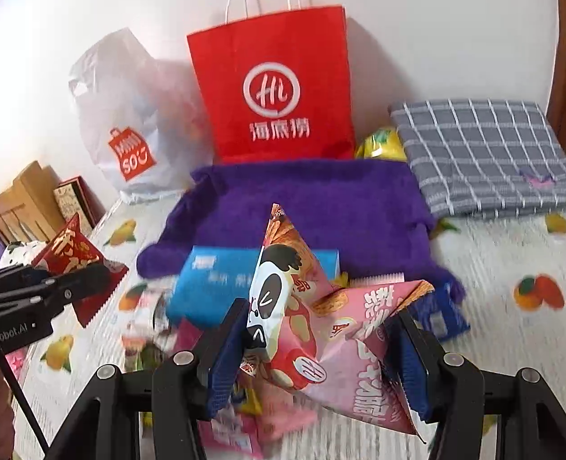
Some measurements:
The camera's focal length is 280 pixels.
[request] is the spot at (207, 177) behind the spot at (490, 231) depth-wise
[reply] Yes.
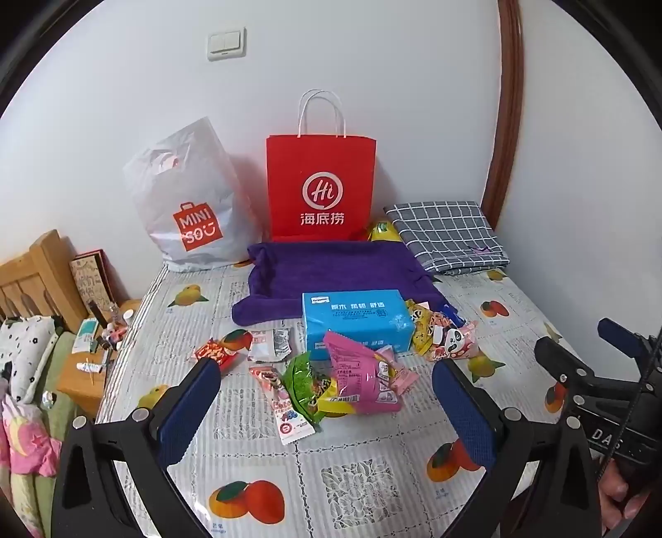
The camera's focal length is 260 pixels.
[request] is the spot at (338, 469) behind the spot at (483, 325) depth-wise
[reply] No.
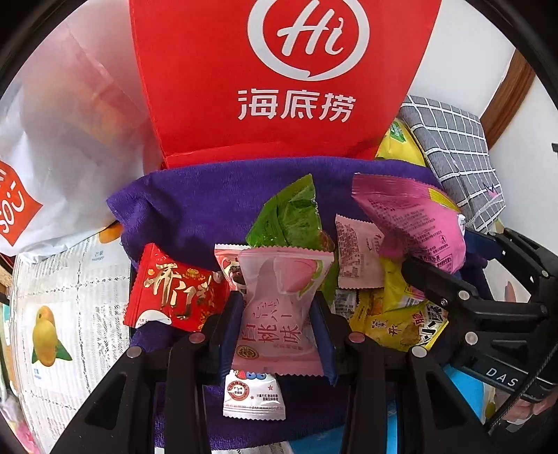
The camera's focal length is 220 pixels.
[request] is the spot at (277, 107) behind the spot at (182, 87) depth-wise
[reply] Yes.
